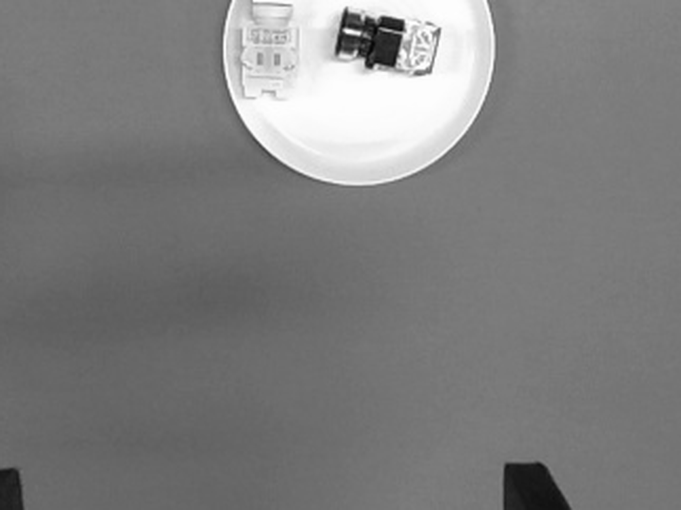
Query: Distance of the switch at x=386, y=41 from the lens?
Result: about 54.2 cm
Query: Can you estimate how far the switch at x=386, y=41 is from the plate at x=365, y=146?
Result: about 7.7 cm
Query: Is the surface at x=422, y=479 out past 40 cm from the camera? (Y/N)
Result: Y
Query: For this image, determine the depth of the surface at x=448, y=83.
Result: about 56.7 cm
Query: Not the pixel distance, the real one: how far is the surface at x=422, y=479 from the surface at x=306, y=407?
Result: about 10.6 cm
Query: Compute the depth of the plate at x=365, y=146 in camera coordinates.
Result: about 57.9 cm
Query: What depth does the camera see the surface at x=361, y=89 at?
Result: about 57.0 cm
